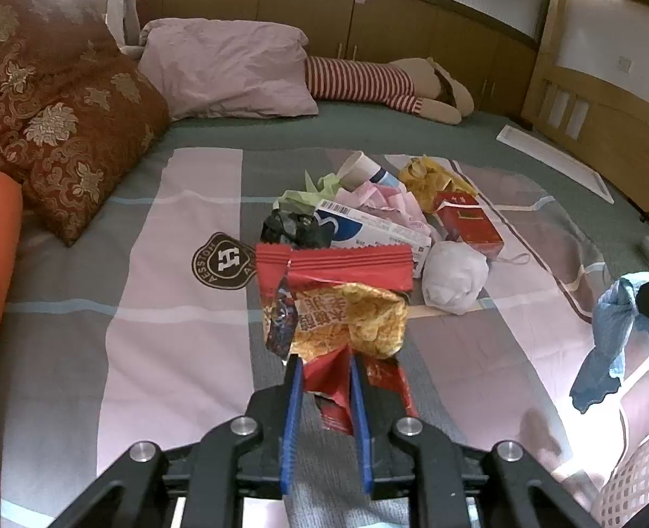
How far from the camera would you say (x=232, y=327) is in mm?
276

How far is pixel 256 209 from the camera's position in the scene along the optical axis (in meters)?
0.421

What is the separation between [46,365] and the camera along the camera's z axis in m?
0.203

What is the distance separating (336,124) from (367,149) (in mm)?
165

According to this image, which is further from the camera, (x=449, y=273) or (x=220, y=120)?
(x=220, y=120)

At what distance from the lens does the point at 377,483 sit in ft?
0.199

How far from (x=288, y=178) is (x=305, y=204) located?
143mm

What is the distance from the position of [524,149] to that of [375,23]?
0.790 m

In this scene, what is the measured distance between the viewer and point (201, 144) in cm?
57.9

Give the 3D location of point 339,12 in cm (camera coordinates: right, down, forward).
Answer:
(6.2, -102.9, 106.2)

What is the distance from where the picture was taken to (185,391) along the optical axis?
0.220 metres

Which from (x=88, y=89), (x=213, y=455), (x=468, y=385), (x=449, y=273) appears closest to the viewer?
(x=213, y=455)

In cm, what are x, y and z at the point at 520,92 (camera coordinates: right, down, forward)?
(106.7, -95.7, 140.5)

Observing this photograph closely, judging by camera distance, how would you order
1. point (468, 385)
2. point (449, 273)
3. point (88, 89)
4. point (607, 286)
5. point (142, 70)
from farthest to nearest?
point (142, 70) > point (607, 286) > point (88, 89) > point (449, 273) > point (468, 385)

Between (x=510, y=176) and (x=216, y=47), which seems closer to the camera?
(x=510, y=176)

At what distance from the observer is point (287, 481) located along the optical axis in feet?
0.210

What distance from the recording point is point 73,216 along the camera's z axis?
1.054ft

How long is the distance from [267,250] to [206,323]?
168 mm

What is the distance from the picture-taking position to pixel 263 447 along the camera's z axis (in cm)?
7.1

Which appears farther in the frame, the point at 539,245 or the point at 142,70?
the point at 142,70

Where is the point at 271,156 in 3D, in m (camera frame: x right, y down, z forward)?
(-0.094, -0.192, 0.560)

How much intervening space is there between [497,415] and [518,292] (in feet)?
0.622

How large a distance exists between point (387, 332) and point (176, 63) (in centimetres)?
84.5
